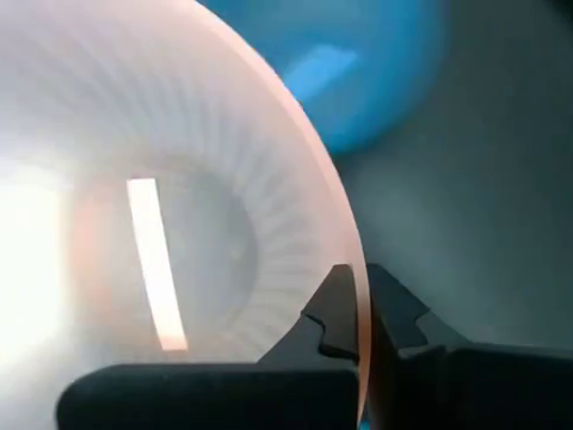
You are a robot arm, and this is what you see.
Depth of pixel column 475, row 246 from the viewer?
27.7 centimeters
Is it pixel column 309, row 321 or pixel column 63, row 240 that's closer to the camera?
pixel column 309, row 321
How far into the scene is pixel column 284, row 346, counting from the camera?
6.2 centimeters
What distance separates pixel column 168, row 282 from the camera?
17.1 centimeters
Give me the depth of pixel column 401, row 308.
7.5 centimeters
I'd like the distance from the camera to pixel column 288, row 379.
3.4 centimeters
